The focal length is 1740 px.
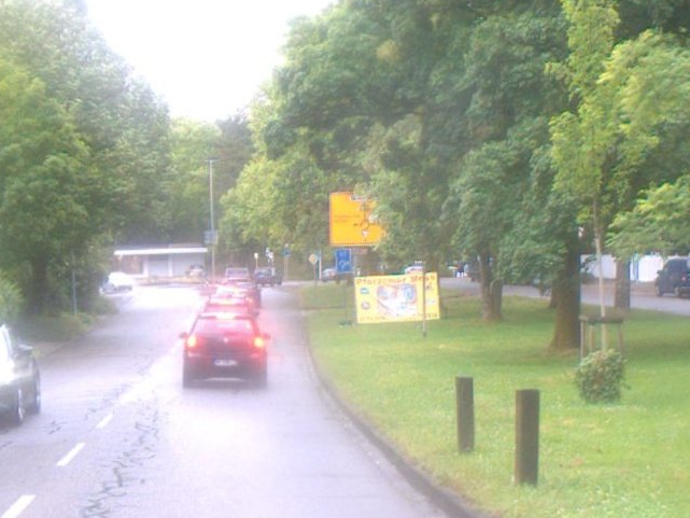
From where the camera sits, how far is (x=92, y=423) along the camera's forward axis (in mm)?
24448

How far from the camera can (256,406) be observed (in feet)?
93.6

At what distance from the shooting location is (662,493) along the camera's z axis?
13.4m

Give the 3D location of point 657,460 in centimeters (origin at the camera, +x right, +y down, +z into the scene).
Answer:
(281, 174, 1585)

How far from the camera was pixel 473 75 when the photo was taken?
126 ft

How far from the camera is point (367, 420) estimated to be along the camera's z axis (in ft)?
76.4

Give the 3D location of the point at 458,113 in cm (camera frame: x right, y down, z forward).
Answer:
(264, -327, 4147)

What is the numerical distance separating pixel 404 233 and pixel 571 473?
4122 centimetres

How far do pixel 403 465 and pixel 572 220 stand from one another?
18.5 meters

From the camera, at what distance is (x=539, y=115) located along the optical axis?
37.7 m

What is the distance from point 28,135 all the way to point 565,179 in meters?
24.3

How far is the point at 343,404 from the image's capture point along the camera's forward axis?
95.4ft

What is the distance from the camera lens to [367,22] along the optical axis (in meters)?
43.4

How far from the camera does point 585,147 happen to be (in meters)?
32.6

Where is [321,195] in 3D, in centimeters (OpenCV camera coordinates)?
(-98, -242, 7004)
